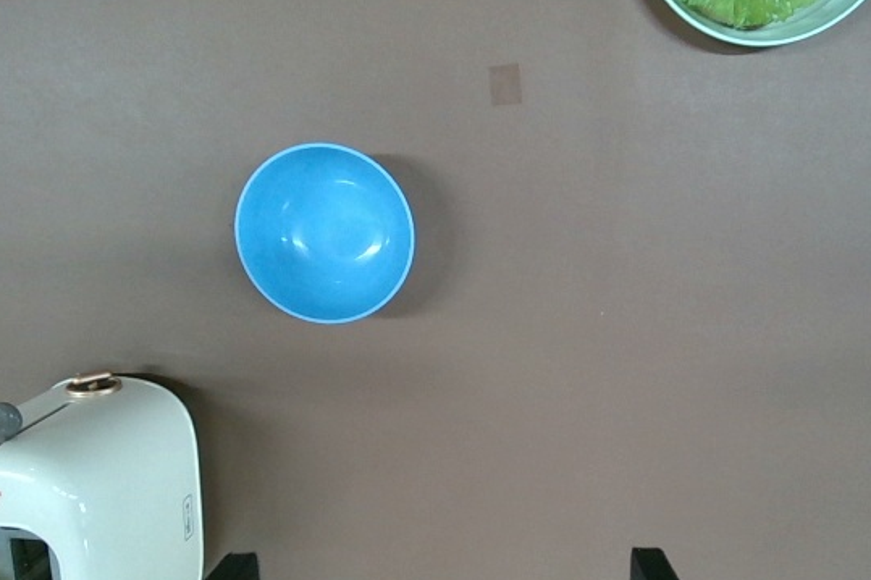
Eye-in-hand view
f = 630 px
Question: Going by the picture alone, is the white toaster up or down from the blue bowl near 323,217? One word.
Answer: down

Question: In the picture, do the jaws of the gripper sit to the left or to the right of the blue bowl near 323,217?
Answer: right

Question: Given that the white toaster won't move, must the blue bowl near 323,217 go left or right to reach it?
Answer: left

